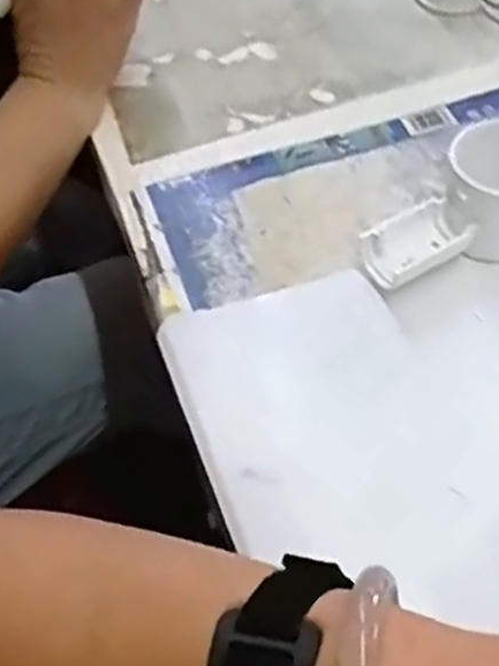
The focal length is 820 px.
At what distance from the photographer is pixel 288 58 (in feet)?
1.926

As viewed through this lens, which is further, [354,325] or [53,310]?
[53,310]

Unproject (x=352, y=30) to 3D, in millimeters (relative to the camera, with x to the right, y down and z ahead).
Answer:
(74, -214, 603)

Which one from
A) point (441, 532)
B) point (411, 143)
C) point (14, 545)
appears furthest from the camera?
point (411, 143)

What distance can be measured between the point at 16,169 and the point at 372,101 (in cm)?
23.1

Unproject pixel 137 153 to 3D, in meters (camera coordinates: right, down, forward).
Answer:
(-0.070, -0.111, 0.532)

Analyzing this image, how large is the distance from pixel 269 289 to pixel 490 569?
19.6 centimetres

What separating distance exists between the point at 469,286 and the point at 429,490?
0.426 feet

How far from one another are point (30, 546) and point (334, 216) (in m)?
0.277

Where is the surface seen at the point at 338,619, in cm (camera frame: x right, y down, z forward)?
(2.8, 8.9, 24.8)

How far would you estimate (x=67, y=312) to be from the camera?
673 mm

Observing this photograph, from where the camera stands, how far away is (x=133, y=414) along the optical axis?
731 millimetres

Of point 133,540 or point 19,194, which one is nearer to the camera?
point 133,540

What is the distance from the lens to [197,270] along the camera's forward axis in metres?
0.475

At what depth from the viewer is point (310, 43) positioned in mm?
598

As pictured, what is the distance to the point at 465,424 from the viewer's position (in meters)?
0.402

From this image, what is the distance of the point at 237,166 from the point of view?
0.528 meters

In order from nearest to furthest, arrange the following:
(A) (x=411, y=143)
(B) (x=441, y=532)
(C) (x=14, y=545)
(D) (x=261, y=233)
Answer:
(C) (x=14, y=545) → (B) (x=441, y=532) → (D) (x=261, y=233) → (A) (x=411, y=143)

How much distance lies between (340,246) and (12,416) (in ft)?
0.957

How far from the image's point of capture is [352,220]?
1.620 feet

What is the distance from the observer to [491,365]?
0.424 metres

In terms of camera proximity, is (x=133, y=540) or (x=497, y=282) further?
(x=497, y=282)

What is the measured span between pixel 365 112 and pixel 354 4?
0.120 m
